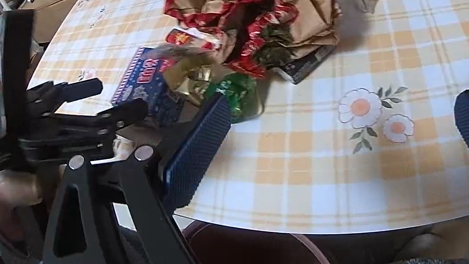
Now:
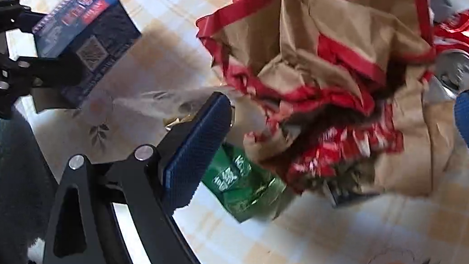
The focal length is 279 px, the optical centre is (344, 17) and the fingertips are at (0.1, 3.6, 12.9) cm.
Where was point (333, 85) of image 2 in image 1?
out of view
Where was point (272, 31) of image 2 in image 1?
out of view
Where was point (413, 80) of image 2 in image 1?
out of view
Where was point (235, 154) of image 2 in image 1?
[220, 82]
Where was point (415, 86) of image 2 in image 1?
out of view
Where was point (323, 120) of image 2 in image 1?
[247, 21]
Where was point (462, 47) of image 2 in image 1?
out of view
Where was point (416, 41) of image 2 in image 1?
out of view
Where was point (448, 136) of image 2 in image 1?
out of view
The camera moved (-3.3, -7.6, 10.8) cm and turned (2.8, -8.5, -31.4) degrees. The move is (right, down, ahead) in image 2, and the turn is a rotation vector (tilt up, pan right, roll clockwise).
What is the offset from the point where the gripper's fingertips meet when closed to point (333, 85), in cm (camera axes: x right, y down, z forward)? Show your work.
Same point in image 1: out of view, so can't triangulate
Depth by eye ≈ 13.1 cm
Right of the camera = (x - centre x) * depth / focal length = (333 - 344) * 13.1 / 279 = -0.5 cm
Down from the camera = (y - centre y) * depth / focal length = (85 - 17) * 13.1 / 279 = 3.2 cm
Offset = (right, down, depth) - fingertips = (-0.5, 3.2, 13.1) - (0.1, 3.6, 12.9) = (-0.6, -0.4, 0.2) cm
Between the fingers? yes
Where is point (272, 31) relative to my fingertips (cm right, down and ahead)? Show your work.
Same point in image 1: out of view, so can't triangulate
Depth by eye ≈ 13.7 cm
Right of the camera = (x - centre x) * depth / focal length = (272 - 344) * 13.7 / 279 = -3.5 cm
Down from the camera = (y - centre y) * depth / focal length = (31 - 17) * 13.7 / 279 = 0.7 cm
Offset = (right, down, depth) - fingertips = (-3.5, 0.7, 13.7) - (0.1, 3.6, 12.9) = (-3.6, -2.9, 0.8) cm
Between the fingers? no
